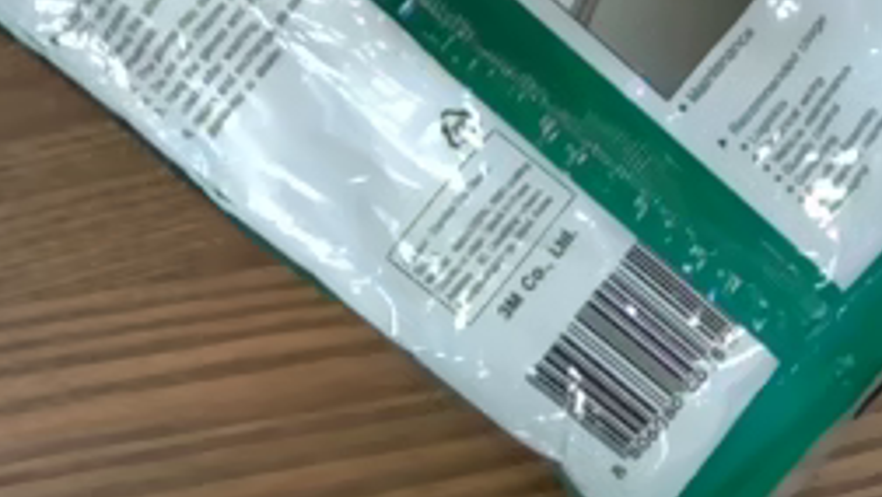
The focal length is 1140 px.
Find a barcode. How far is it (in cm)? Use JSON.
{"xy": [631, 355], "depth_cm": 23.0}
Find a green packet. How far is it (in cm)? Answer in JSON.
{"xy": [603, 106], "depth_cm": 22.4}
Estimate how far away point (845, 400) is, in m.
0.236
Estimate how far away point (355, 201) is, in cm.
22.4
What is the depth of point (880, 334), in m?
0.237
